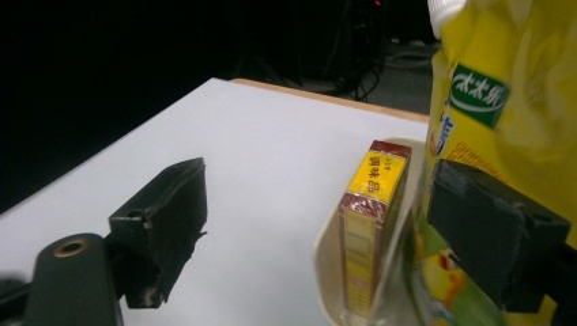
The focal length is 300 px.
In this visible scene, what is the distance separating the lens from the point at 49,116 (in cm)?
85.1

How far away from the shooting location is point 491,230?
70 mm

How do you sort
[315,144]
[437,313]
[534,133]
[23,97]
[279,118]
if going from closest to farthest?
[534,133]
[437,313]
[315,144]
[279,118]
[23,97]

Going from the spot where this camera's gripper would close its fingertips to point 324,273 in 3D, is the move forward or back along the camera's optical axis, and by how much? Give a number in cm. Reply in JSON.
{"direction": "forward", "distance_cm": 7.1}

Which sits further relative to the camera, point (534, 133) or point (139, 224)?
point (534, 133)

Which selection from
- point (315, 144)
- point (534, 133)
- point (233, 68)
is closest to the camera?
point (534, 133)

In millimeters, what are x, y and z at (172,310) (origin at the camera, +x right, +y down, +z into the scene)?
(-97, 124, 246)

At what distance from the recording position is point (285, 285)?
0.249 m

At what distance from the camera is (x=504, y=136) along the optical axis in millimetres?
113

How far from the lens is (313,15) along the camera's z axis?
134.1 centimetres

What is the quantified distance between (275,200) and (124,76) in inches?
37.58

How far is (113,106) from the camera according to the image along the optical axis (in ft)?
3.282

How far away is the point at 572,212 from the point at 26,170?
43.24 inches

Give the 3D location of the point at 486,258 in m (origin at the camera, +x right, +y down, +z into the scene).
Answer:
(0.048, 0.023, 0.071)

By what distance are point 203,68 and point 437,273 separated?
53.40 inches

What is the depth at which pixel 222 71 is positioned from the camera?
144.0cm

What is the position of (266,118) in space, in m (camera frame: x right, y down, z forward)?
(-0.033, -0.065, 0.442)

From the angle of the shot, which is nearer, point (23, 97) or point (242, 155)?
point (242, 155)

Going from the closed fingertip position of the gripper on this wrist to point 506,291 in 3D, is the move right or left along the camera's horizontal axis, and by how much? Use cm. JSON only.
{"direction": "right", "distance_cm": 4.0}

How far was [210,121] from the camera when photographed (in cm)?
45.7

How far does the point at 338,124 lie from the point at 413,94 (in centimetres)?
133.4

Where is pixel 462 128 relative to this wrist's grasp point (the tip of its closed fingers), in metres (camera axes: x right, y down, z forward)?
(0.071, -0.022, 0.022)

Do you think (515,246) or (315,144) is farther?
(315,144)

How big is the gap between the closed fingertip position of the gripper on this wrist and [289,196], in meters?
0.213

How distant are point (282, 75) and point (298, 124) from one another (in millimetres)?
1130

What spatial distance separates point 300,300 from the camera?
238 millimetres

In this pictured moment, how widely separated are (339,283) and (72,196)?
356mm
